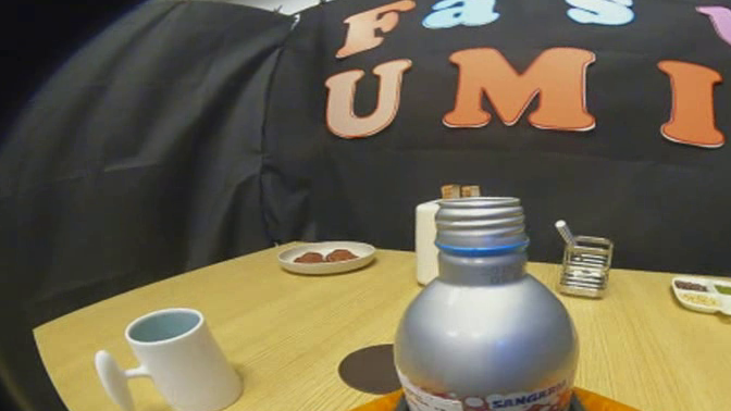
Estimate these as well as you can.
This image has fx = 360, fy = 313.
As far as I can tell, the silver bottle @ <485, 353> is 0.087 m from the camera.
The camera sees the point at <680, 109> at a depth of 0.537 m.
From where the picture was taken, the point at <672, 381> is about 0.198 m away.
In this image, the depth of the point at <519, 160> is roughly 0.756 m.
